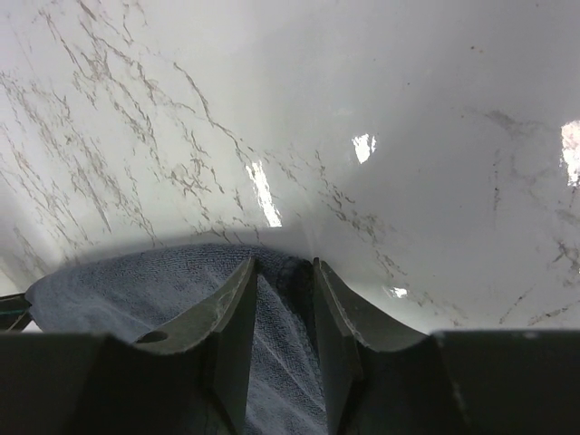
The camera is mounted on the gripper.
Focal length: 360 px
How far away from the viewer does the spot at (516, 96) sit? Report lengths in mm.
Close to 94 millimeters.

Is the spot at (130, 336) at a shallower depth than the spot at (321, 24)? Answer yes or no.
No.

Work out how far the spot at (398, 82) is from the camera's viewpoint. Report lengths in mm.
Roughly 107 millimeters from the viewpoint.

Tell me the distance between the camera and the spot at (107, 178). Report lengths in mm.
It's about 207 millimeters away.

